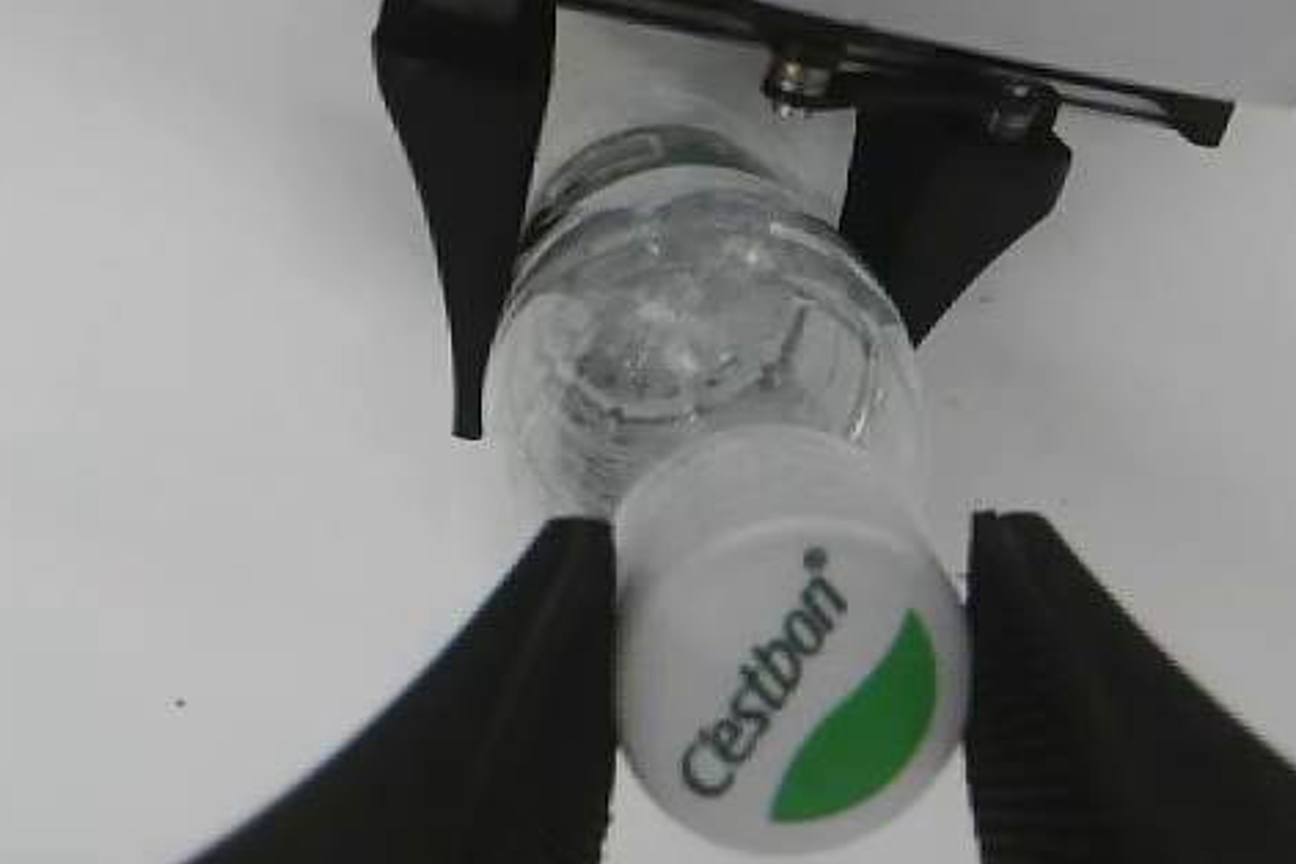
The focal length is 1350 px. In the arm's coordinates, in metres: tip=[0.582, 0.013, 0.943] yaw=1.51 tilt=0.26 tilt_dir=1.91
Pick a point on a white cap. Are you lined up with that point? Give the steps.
White cap: at (791, 664)
Going straight down, the gripper lands at: (797, 621)
Offset right in the picture ≈ -0.003 m
Offset up in the picture ≈ 0.002 m
Picture right, in the arm's axes = (cos(yaw), sin(yaw)) = (cos(1.51), sin(1.51)) = (0.061, 0.998)
Picture up, in the arm's axes = (-sin(yaw), cos(yaw)) = (-0.998, 0.061)
Move = offset right × picture right + offset up × picture up = -0.003 × (0.061, 0.998) + 0.002 × (-0.998, 0.061) = (-0.002, -0.003) m
Target = tip + move = (0.582, 0.013) + (-0.002, -0.003) = (0.580, 0.010) m
Distance to move = √((-0.002)² + (-0.003)²) = 0.004 m
Lined up (within 0.02 m)? 0.004 < 0.02, so yes
